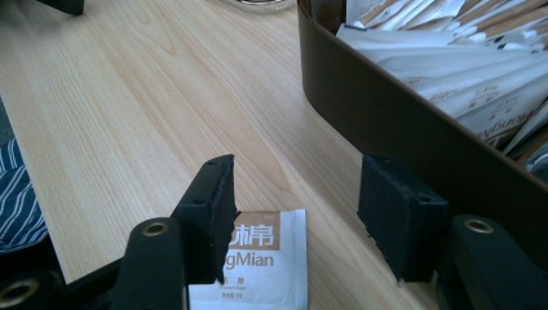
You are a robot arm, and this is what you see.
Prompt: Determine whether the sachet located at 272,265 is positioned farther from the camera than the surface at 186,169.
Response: No

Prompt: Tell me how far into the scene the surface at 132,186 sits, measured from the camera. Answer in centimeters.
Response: It's about 16.7 centimeters away.

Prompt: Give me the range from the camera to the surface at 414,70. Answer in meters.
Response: About 0.116 meters from the camera.

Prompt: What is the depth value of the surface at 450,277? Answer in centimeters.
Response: Estimated at 6.6 centimeters.

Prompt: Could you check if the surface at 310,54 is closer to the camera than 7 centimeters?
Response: No

